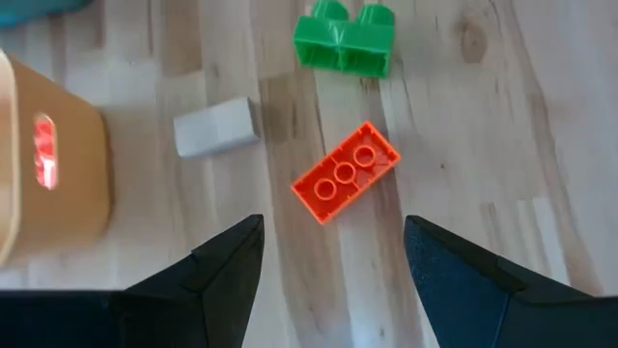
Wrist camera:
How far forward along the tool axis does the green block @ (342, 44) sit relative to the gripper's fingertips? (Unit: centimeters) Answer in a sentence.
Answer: The approach-axis offset between the TCP and the green block @ (342, 44) is 11.5 centimeters.
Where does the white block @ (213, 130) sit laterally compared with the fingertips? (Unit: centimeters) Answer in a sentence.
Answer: The left/right displacement of the white block @ (213, 130) relative to the tool tip is 8.1 centimeters to the left.
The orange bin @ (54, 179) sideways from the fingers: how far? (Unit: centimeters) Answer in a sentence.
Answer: Measured sideways from the fingers, the position of the orange bin @ (54, 179) is 17.6 centimeters to the left.
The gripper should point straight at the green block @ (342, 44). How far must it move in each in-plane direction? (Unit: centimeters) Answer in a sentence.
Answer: To line the gripper up with the green block @ (342, 44), it should move 0.9 centimeters to the right and 6.6 centimeters up.
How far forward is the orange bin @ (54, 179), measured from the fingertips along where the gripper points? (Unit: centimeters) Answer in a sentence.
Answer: The approach-axis offset between the TCP and the orange bin @ (54, 179) is 9.0 centimeters.
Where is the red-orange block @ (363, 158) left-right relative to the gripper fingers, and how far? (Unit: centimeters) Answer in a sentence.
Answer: In the left-right direction, the red-orange block @ (363, 158) is displaced from the claw by 2.3 centimeters to the right.
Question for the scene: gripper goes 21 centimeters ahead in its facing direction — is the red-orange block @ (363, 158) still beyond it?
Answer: Nope
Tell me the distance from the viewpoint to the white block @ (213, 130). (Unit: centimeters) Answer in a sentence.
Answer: The image puts the white block @ (213, 130) at a depth of 22.5 centimeters.
